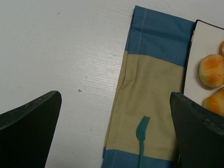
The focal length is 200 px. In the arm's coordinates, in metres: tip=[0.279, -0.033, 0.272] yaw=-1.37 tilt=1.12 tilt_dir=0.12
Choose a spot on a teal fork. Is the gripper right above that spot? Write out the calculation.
Teal fork: pixel (140, 154)
Going straight down, the gripper lands at: (97, 111)
Error right in the image ≈ 0.085 m
Error up in the image ≈ -0.083 m
Image right, in the arm's axes = (cos(yaw), sin(yaw)) = (cos(-1.37), sin(-1.37)) = (0.199, -0.980)
Image up, in the arm's axes = (-sin(yaw), cos(yaw)) = (0.980, 0.199)
Move = error right · image right + error up · image up = 0.085 · (0.199, -0.980) + (-0.083) · (0.980, 0.199) = (-0.064, -0.100) m
Goal = tip + move = (0.279, -0.033) + (-0.064, -0.100) = (0.215, -0.133) m
Distance to move = √((-0.064)² + (-0.100)²) = 0.119 m
Lined up (within 0.02 m)? 0.119 ≥ 0.02, so no
